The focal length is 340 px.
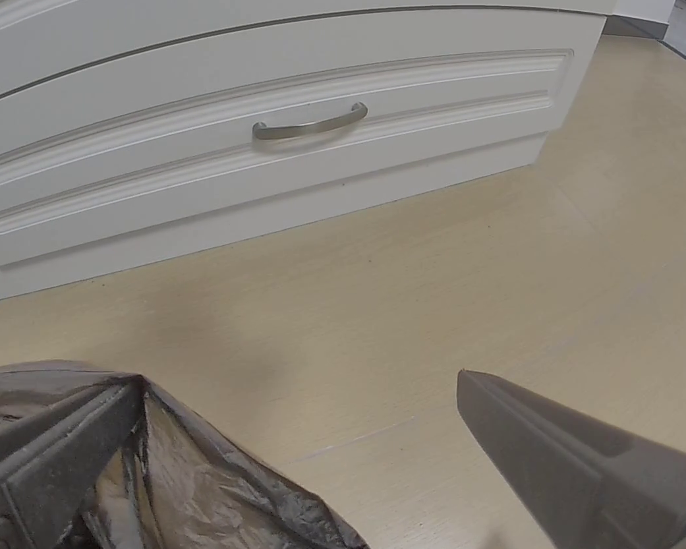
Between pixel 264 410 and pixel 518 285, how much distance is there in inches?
12.72

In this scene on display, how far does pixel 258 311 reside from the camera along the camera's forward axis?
37.5 centimetres

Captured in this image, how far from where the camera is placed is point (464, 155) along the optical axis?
434 mm

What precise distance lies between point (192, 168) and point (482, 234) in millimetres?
368

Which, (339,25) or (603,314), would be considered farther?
(603,314)

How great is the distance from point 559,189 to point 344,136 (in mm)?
396

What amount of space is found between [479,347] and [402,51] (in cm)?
30.8

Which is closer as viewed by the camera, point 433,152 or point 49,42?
point 49,42

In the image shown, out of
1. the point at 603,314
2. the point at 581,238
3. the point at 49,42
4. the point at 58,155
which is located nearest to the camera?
the point at 49,42

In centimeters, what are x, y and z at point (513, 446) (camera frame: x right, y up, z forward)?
(4.2, -4.3, 7.9)

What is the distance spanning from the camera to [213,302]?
1.229ft

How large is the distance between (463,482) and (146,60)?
442mm

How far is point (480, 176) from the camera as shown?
0.496 m

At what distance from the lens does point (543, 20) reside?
0.279 metres

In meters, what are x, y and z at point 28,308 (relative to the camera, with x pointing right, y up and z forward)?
(-0.404, -0.063, 0.338)

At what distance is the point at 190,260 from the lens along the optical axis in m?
0.398

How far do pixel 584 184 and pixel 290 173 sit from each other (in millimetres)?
506

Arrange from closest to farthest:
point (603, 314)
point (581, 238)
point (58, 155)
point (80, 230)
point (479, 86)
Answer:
point (58, 155), point (80, 230), point (479, 86), point (603, 314), point (581, 238)

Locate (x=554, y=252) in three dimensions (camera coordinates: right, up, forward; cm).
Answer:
(29.1, 2.1, 43.8)

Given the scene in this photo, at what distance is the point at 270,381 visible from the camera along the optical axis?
0.338 meters

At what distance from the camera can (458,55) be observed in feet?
0.940

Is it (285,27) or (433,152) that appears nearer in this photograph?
(285,27)

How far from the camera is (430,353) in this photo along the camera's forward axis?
363 mm
